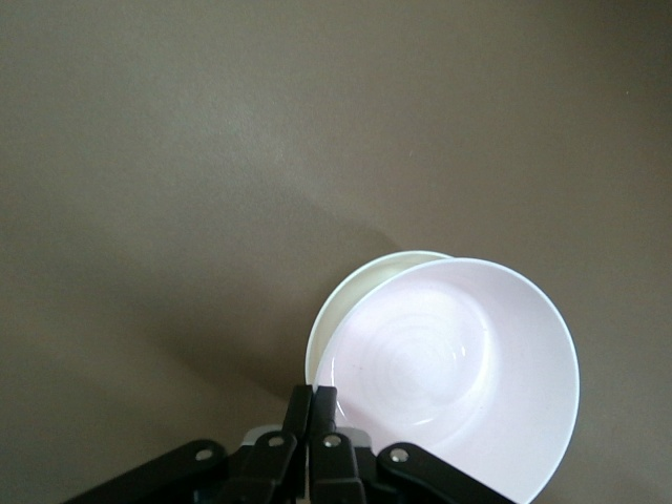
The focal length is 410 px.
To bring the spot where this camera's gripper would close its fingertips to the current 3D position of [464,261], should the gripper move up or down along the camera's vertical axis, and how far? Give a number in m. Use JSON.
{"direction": "up", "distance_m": 0.060}

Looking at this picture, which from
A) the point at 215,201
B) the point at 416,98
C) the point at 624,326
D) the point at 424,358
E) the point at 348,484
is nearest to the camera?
the point at 348,484

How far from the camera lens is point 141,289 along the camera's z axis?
0.226 meters

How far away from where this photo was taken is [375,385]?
0.205 m

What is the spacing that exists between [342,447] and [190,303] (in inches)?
5.80

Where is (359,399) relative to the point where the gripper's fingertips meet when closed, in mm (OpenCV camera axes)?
(21, 10, 40)

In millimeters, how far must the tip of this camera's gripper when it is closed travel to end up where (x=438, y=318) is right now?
79

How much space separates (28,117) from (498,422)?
284 mm

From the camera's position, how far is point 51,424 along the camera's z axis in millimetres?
219

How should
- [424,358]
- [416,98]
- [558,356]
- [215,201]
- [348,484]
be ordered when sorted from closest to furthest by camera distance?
1. [348,484]
2. [558,356]
3. [424,358]
4. [215,201]
5. [416,98]

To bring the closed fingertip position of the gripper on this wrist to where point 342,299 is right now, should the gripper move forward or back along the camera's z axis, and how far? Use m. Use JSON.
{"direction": "forward", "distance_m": 0.052}

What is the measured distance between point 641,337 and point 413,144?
0.720 feet

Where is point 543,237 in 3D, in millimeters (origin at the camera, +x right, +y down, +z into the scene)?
(138, -13, 274)

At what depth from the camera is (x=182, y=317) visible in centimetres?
23.1

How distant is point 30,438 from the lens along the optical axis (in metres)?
0.218

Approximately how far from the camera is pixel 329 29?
0.239 meters

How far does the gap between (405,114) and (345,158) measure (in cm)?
4.7

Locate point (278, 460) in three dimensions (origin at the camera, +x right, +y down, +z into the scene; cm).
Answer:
(-1.6, 5.4, 10.8)

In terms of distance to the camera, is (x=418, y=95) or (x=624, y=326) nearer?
(x=418, y=95)

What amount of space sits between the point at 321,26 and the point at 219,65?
2.53 inches

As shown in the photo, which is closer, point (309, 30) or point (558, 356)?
point (558, 356)

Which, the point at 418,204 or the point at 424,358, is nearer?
the point at 424,358

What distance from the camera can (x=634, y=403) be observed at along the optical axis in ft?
0.967

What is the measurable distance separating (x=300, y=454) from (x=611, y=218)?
0.272 metres

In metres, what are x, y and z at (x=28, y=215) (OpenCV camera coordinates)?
(-0.164, -0.022, 0.213)

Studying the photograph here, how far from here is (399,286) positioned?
201 mm

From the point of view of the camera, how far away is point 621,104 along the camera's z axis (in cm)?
28.1
